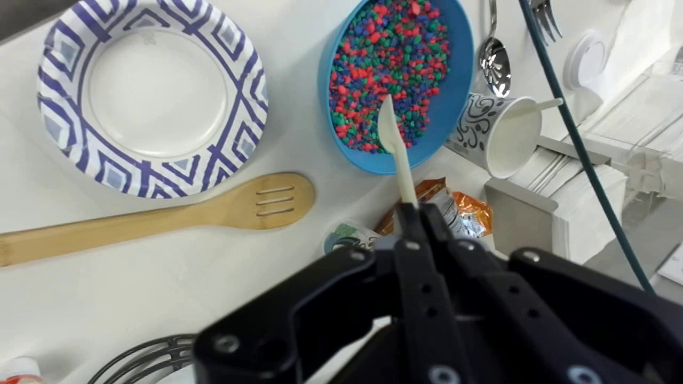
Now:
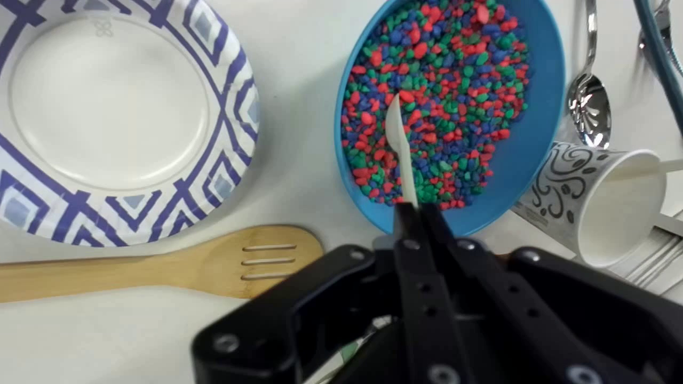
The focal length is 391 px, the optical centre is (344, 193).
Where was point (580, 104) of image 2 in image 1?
[489, 62]
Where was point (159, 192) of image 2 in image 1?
[198, 156]
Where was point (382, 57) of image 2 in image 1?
[350, 46]
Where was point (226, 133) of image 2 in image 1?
[244, 108]
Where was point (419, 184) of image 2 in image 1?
[378, 133]
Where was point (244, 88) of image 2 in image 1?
[258, 76]
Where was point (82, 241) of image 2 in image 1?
[158, 195]
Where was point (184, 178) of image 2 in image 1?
[215, 144]
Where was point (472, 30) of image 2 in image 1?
[409, 19]
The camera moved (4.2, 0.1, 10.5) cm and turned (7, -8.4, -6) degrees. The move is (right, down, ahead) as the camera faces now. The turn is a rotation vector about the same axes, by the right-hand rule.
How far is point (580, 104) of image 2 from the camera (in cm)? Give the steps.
Same point in image 1: (489, 62)
Lens distortion: small
Corrected for the turn = (489, 62) rotated by (-7, 8.4, 6) degrees = (564, 125)
Shift in y = 125 - 104 = 21 px
Pixels from centre = 125 - 193 = -68 px
Depth = (focal length * move down - pixels from centre * move ahead) / shift = (391 * 0.1 - (-68) * 10.5) / 21 = (39.1 - (-714)) / 21 = 753.1 / 21 = 35.9 cm
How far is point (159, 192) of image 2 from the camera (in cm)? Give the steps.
Same point in image 1: (198, 156)
Lens distortion: small
Corrected for the turn = (198, 156) rotated by (-7, 8.4, 6) degrees = (263, 193)
Shift in x = 263 - 159 = 104 px
Pixels from centre = 263 - 344 = -81 px
Depth = (focal length * move right - pixels from centre * move ahead) / shift = (391 * 4.2 - (-81) * 10.5) / 104 = (1642.2 - (-850.5)) / 104 = 2492.7 / 104 = 24.0 cm
